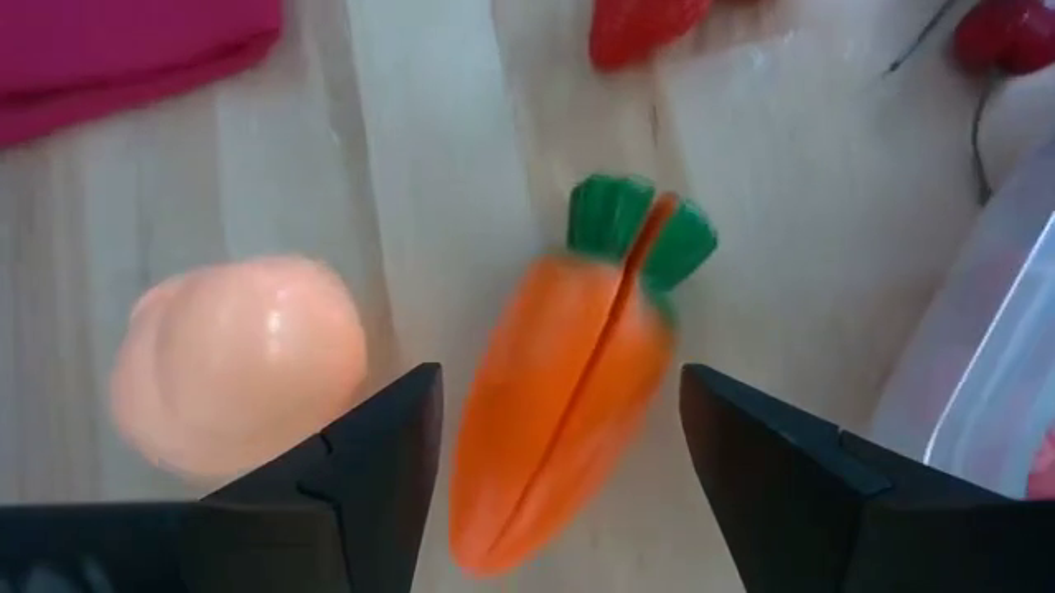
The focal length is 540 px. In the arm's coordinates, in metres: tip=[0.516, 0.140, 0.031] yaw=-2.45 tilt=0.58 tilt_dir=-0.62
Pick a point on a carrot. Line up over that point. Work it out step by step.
Carrot: pixel (567, 387)
Where the gripper would land: (581, 389)
Error right in the image ~ -0.002 m
Error up in the image ~ 0.001 m
Image right, in the arm's axes = (cos(yaw), sin(yaw)) = (cos(-2.45), sin(-2.45)) = (-0.770, -0.638)
Image up, in the arm's axes = (-sin(yaw), cos(yaw)) = (0.638, -0.770)
Move = error right * image right + error up * image up = -0.002 * (-0.770, -0.638) + 0.001 * (0.638, -0.770) = (0.002, 0.001) m
Target = tip + move = (0.516, 0.140) + (0.002, 0.001) = (0.518, 0.141) m
Distance to move = sqrt(0.002**2 + 0.001**2) = 0.002 m
Lined up already (within 0.02 m)? 0.002 < 0.02, so yes
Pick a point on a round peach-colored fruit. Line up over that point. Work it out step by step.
Round peach-colored fruit: pixel (239, 363)
Where the gripper would land: (581, 389)
Error right in the image ~ -0.082 m
Error up in the image ~ 0.007 m
Image right, in the arm's axes = (cos(yaw), sin(yaw)) = (cos(-2.45), sin(-2.45)) = (-0.770, -0.638)
Image up, in the arm's axes = (-sin(yaw), cos(yaw)) = (0.638, -0.770)
Move = error right * image right + error up * image up = -0.082 * (-0.770, -0.638) + 0.007 * (0.638, -0.770) = (0.068, 0.047) m
Target = tip + move = (0.516, 0.140) + (0.068, 0.047) = (0.584, 0.187) m
Distance to move = sqrt(0.068**2 + 0.047**2) = 0.083 m
Lined up already (within 0.02 m)? 0.083 >= 0.02, so no
